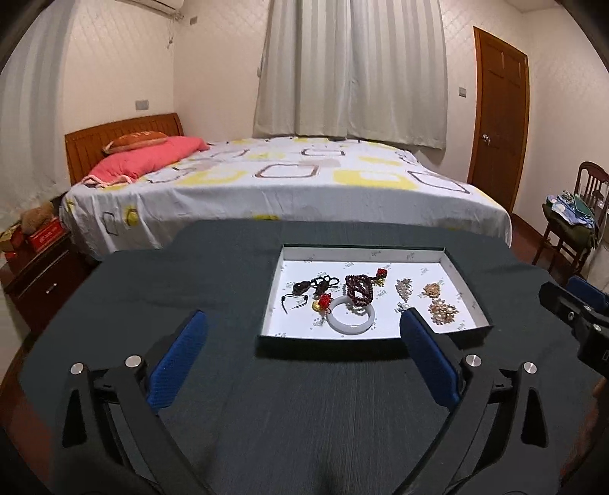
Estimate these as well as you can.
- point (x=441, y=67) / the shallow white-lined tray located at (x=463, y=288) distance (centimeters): 208.9
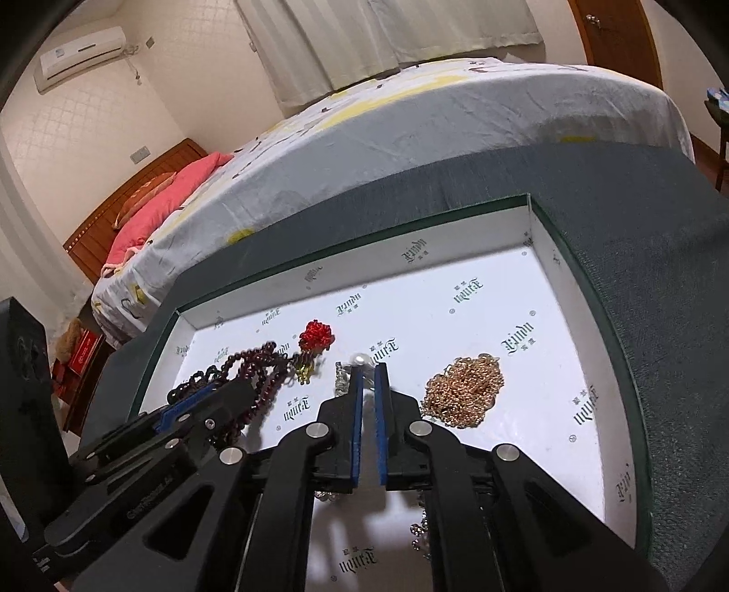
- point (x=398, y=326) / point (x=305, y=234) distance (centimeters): 21.5
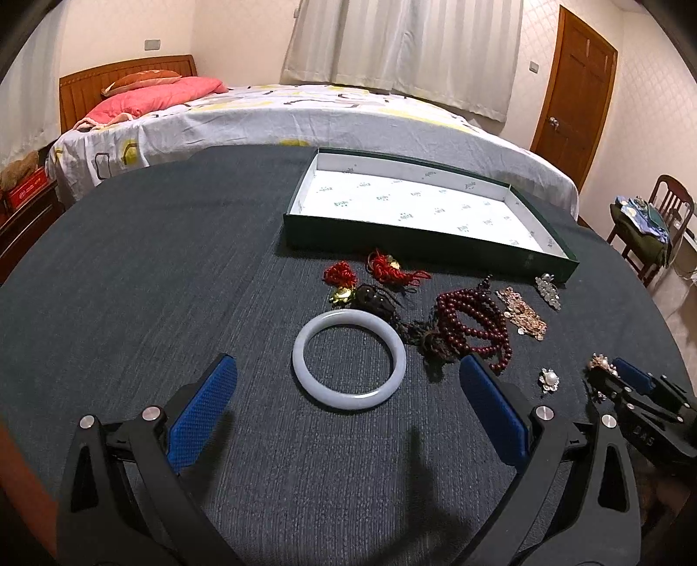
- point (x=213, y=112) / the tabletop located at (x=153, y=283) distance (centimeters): 59.6
